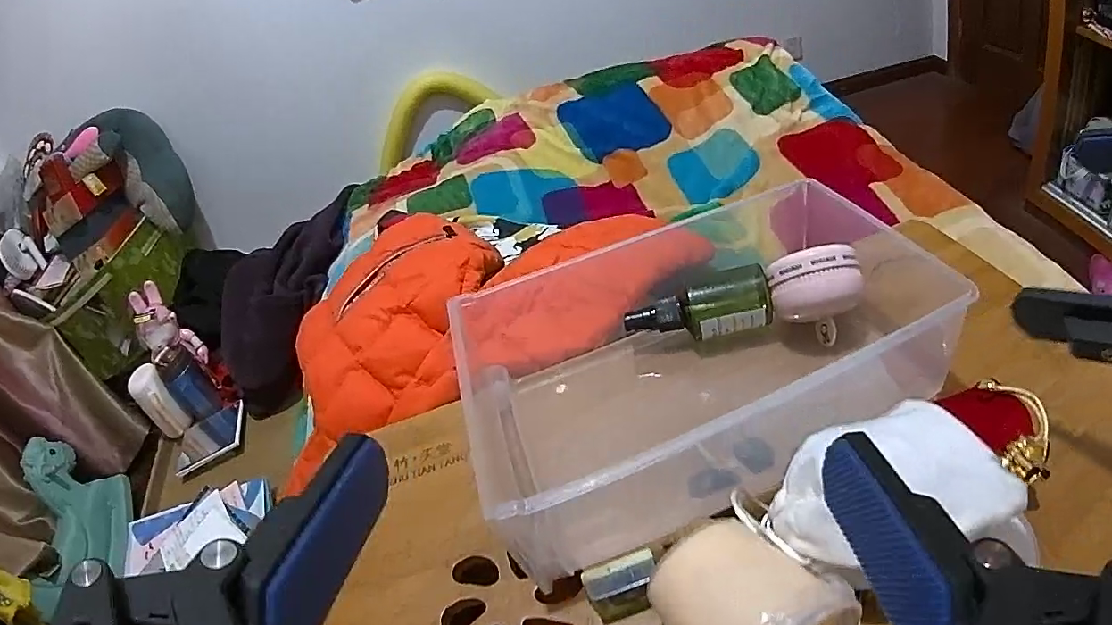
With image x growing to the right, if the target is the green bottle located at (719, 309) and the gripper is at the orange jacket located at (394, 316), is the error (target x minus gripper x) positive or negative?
Positive
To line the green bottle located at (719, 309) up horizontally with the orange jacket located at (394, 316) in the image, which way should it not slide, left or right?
Right
